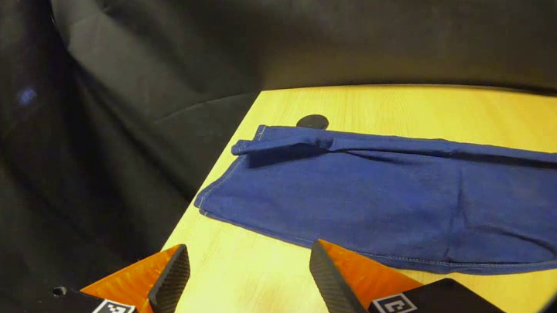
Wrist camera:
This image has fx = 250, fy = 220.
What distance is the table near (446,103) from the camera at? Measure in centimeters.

About 28.1 cm.

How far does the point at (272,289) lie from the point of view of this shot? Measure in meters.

About 0.180 m.

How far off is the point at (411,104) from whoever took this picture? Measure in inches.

About 11.7 in.

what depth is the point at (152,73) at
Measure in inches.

About 13.9 in.

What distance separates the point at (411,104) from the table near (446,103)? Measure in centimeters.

About 5.7 cm.

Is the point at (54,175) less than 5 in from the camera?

No.

